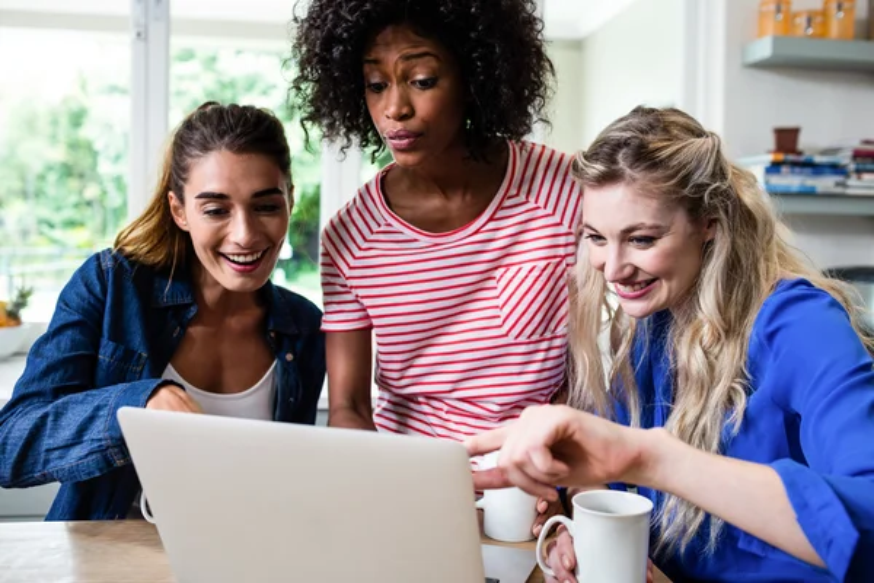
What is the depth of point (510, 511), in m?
1.10
